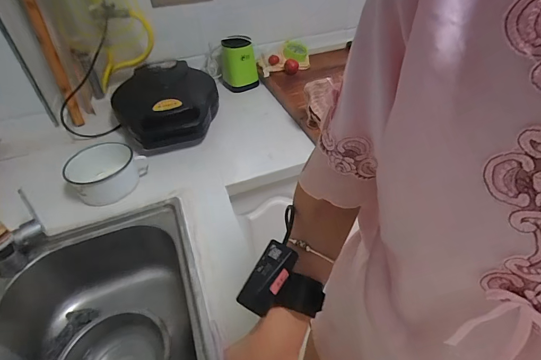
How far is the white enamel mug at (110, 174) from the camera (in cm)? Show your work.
Edges: (62, 171), (147, 171)
Actual size: about 21.0 cm
Apparent size = 147 - 62 = 85 px
Focal length: about 330 px
Depth = focal length * actual size / apparent size = 330 * 21.0 / 85 = 81.5 cm
